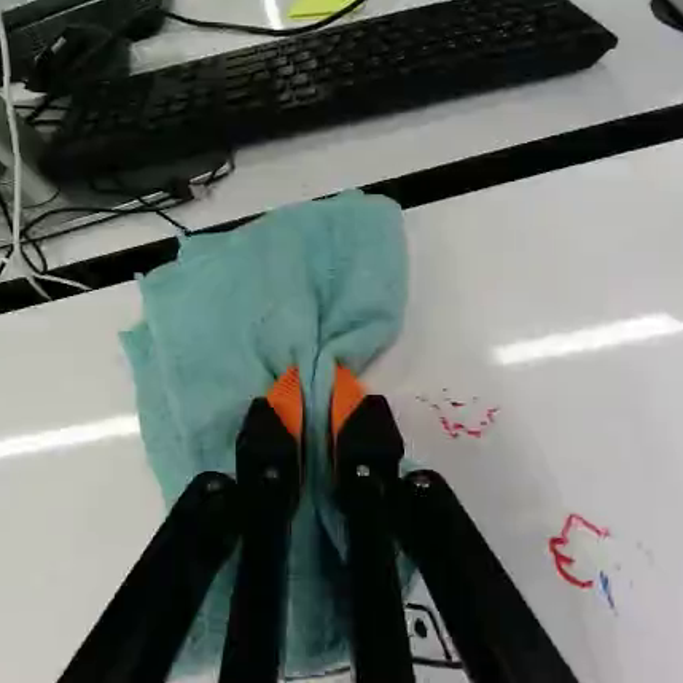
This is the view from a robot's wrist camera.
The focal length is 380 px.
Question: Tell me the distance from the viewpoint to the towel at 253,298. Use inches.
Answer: 8.3 in

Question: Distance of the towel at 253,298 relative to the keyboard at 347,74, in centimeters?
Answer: 19.8 cm

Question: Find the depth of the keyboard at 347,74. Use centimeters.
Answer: 28.6 cm

